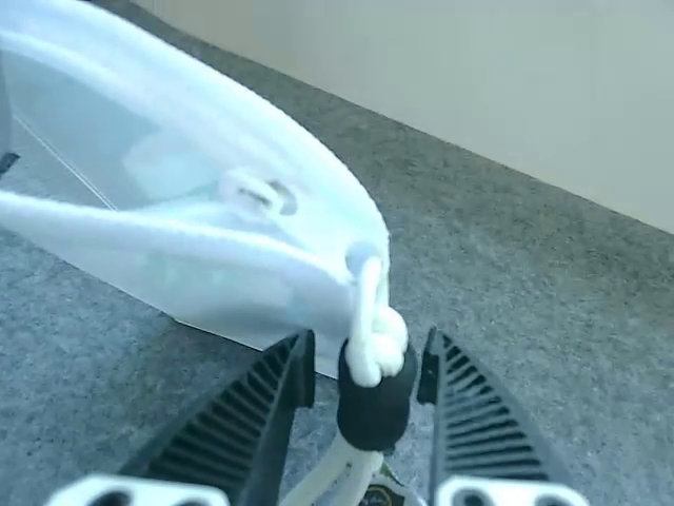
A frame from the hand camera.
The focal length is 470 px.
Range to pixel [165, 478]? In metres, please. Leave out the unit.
0.076
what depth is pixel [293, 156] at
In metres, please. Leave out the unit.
0.117
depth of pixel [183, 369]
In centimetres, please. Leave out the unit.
25.6
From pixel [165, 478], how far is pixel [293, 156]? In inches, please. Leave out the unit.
2.9
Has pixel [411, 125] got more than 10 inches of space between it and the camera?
yes
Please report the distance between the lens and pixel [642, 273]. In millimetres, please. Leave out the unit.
349
